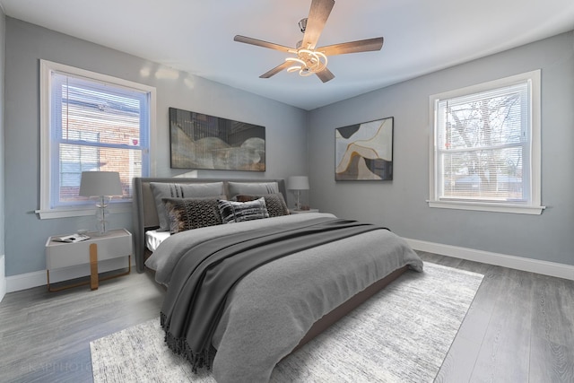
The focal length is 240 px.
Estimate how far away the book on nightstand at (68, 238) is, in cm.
238.7
